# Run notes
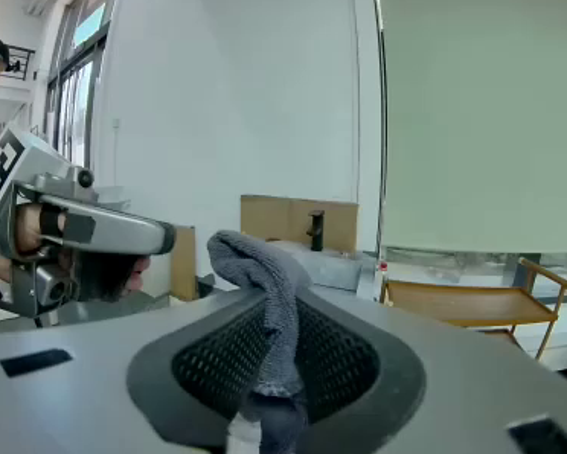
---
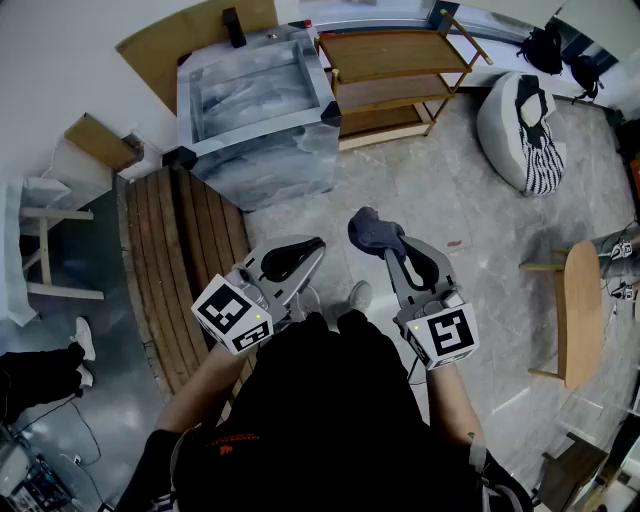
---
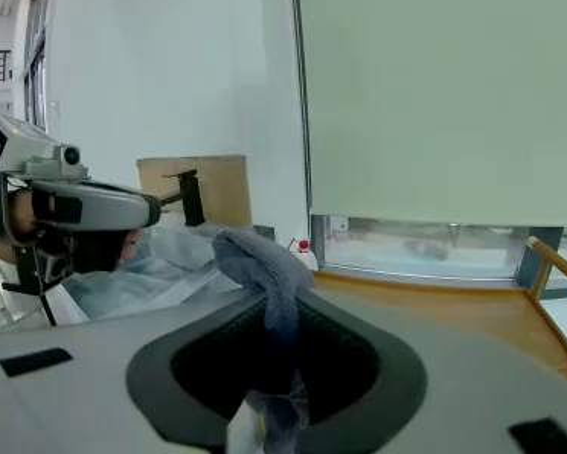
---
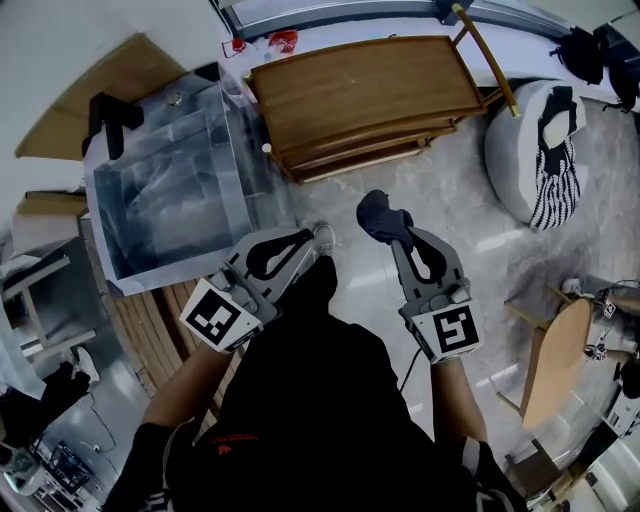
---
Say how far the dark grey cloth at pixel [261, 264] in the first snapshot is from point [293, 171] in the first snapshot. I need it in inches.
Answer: about 39.6 in
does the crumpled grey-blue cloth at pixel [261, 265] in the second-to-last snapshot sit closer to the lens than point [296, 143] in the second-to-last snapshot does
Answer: yes
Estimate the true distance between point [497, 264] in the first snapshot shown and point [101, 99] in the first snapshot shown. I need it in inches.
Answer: about 142.2 in
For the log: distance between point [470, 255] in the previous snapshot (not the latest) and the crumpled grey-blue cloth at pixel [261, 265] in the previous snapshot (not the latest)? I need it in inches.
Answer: about 49.5 in
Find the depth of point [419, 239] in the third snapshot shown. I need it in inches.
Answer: about 43.5 in
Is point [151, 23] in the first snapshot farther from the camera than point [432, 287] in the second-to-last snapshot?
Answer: yes
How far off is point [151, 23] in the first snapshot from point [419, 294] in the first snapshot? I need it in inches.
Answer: about 101.8 in
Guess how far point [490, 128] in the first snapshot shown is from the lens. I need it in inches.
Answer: about 33.0 in
